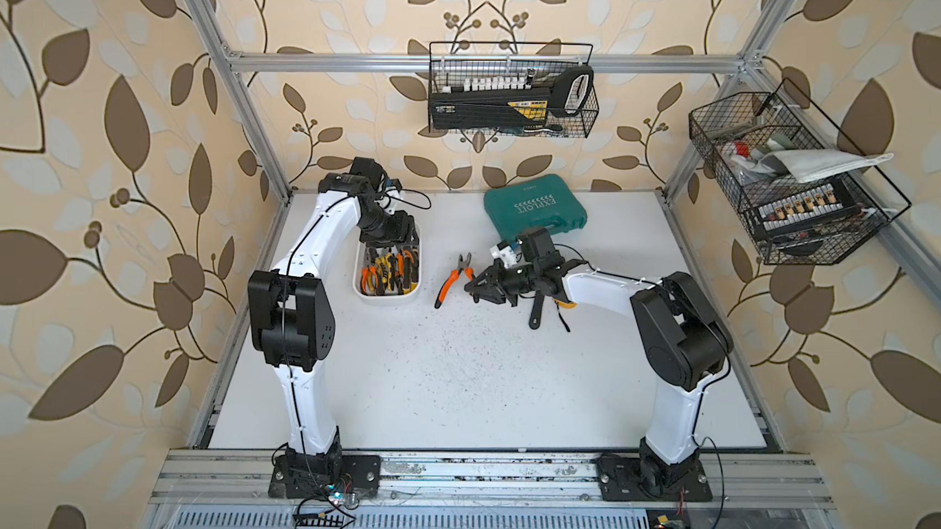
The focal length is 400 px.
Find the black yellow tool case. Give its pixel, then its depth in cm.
(452, 110), 84.6 cm
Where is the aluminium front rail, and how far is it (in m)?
(183, 478), 0.766 m
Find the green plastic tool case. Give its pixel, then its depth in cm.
(543, 205), 113.3 cm
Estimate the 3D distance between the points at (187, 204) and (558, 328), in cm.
85.7
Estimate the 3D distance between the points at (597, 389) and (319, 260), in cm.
65.0
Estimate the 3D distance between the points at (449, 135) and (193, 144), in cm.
60.4
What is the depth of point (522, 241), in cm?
80.6
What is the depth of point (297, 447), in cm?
64.0
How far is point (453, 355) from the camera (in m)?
0.91
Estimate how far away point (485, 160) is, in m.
1.18
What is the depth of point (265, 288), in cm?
51.4
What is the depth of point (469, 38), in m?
0.91
